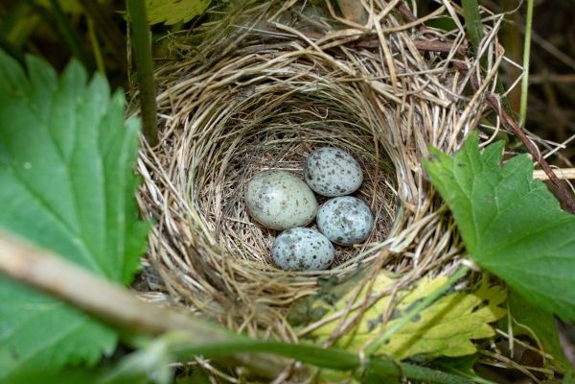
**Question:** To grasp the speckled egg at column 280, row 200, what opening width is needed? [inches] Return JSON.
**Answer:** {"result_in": 0.7}

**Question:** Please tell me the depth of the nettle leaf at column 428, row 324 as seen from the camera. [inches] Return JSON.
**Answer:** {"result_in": 9.5}

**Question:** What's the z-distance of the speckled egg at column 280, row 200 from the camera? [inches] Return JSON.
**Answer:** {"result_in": 12.0}

